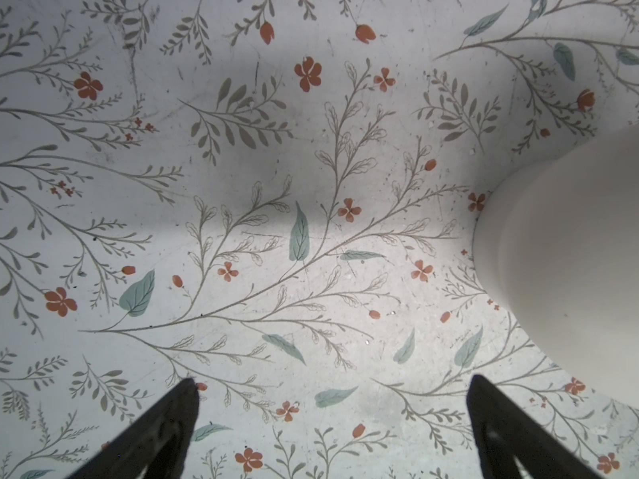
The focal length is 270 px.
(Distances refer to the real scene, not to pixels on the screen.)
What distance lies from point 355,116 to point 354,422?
7.88 inches

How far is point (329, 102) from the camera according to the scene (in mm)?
165

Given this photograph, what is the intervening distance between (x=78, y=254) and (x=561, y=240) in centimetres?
26.3

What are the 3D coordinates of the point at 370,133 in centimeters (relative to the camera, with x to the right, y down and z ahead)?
(3.2, -6.2, 16.8)

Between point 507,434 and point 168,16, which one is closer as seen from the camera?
point 507,434

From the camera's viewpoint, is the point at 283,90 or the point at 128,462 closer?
the point at 128,462

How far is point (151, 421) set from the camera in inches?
2.94

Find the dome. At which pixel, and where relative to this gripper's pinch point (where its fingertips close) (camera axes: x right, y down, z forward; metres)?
(609,270), offset (0.097, -0.040, -0.006)

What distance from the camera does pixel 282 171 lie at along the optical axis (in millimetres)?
171

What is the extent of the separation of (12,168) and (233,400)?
19.6 centimetres

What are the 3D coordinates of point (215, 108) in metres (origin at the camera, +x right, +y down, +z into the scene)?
(-0.063, -0.074, 0.165)

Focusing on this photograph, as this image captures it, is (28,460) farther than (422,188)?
Yes

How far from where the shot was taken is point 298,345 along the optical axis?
0.618 feet

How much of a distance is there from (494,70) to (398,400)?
0.22 meters

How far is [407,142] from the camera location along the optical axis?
168mm

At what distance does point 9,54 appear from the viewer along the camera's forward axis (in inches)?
6.30

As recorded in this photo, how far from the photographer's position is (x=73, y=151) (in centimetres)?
16.8

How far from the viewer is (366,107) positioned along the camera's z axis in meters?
0.17
